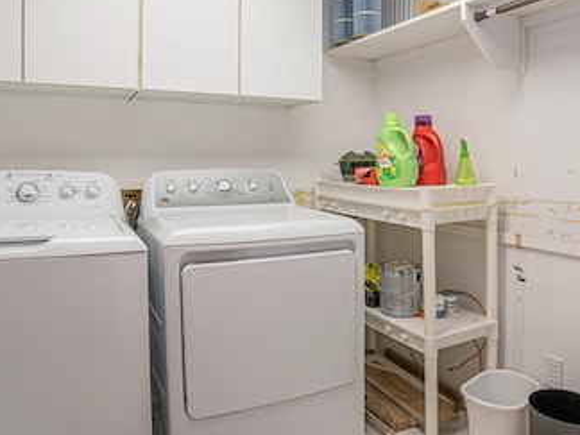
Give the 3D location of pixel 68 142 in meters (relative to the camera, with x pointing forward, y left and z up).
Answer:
(2.00, 0.97, 0.34)

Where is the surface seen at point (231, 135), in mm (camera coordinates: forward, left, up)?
(2303, 293, 435)

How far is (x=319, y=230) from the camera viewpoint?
1629mm

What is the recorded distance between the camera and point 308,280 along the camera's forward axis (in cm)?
161

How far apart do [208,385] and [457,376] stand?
1267 millimetres

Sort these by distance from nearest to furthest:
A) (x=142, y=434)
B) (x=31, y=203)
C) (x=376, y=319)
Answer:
(x=142, y=434) → (x=31, y=203) → (x=376, y=319)

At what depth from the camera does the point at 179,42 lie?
1.80m

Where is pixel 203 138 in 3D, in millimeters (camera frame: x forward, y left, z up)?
(2244, 428, 405)

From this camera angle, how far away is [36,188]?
1.72 meters

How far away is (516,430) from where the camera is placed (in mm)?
1662

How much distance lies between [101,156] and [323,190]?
1.08m

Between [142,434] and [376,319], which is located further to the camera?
[376,319]

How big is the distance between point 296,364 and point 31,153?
1412 millimetres

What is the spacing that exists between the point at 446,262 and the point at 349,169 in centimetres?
65

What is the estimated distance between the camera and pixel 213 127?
7.41 feet

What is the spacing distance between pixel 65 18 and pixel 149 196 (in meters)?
0.75

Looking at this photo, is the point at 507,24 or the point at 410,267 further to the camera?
the point at 410,267

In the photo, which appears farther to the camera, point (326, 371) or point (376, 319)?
point (376, 319)

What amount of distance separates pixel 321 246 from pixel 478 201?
27.3 inches

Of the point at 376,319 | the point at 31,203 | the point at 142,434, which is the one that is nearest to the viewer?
the point at 142,434

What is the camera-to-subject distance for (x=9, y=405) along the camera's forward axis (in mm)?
1298

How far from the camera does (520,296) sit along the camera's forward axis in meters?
1.85

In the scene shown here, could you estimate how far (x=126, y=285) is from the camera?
1.38 meters
